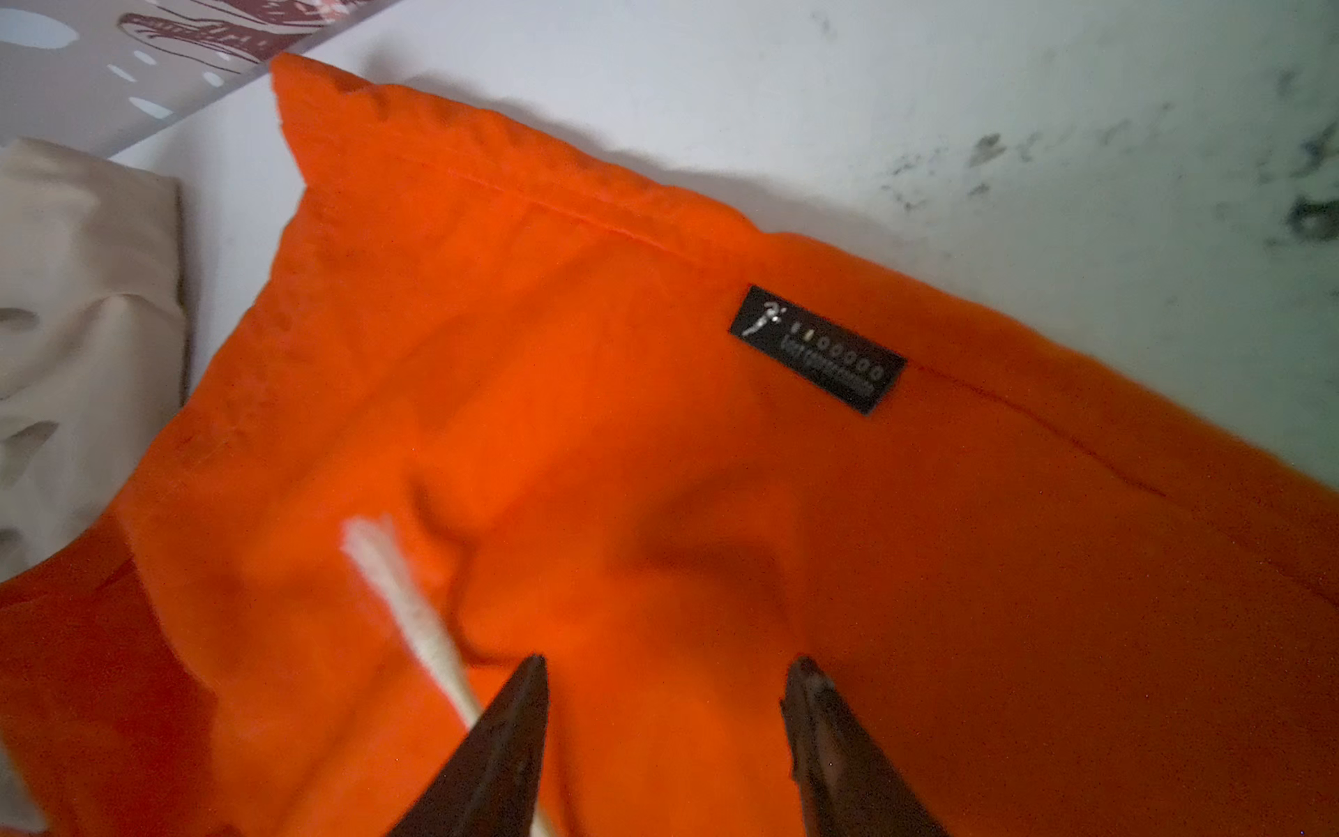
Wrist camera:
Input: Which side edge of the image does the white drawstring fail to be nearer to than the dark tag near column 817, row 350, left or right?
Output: Right.
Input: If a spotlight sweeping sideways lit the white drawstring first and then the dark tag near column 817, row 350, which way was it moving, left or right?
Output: Right.
